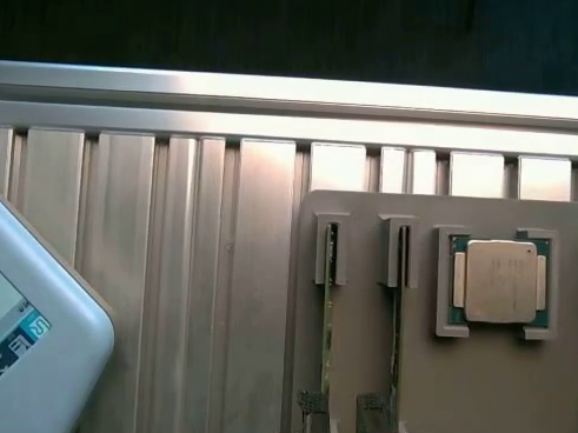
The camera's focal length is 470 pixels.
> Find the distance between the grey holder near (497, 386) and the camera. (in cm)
approximately 24.1 centimetres
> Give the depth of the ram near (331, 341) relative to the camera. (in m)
approximately 0.248 metres
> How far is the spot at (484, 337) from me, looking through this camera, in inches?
approximately 9.6 inches
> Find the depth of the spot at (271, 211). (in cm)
approximately 26.2 centimetres
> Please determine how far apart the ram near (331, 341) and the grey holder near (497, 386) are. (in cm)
approximately 9.4 centimetres
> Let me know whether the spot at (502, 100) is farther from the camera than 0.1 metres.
yes
